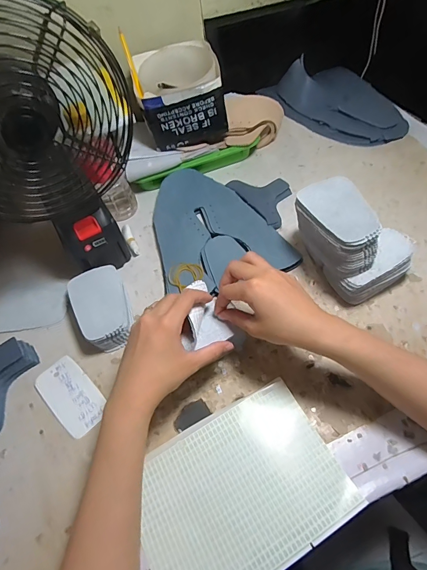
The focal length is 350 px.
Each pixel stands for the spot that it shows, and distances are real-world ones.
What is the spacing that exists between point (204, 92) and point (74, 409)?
1.569 ft

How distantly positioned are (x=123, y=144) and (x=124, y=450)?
0.317 metres

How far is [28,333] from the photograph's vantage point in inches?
19.05

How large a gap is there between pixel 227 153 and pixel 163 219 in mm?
173

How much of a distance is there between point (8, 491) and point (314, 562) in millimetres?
407

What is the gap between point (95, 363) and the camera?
0.450 metres

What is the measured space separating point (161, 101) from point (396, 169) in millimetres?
411

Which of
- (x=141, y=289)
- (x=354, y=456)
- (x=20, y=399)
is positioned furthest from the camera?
(x=141, y=289)

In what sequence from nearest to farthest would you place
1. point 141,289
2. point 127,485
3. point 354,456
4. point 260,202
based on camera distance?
1. point 127,485
2. point 354,456
3. point 141,289
4. point 260,202

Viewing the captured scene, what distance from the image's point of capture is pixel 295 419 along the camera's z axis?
15.10 inches

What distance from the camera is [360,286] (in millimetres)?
413

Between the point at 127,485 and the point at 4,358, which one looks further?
the point at 4,358

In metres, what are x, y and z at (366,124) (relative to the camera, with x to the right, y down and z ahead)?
(0.286, -0.300, 0.636)

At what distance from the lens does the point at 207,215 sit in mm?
559

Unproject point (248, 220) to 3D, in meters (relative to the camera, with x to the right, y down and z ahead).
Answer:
(0.054, -0.102, 0.542)

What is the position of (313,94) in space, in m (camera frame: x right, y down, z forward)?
(0.204, -0.390, 0.698)

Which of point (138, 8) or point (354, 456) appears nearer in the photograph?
point (354, 456)

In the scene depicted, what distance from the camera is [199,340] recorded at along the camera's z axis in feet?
1.284

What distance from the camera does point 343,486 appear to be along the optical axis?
13.71 inches

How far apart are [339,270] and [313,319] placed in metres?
0.107

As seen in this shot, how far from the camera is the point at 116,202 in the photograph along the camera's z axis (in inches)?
22.37

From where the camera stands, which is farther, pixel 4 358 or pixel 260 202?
pixel 260 202

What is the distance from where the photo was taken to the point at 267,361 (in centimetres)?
43.0
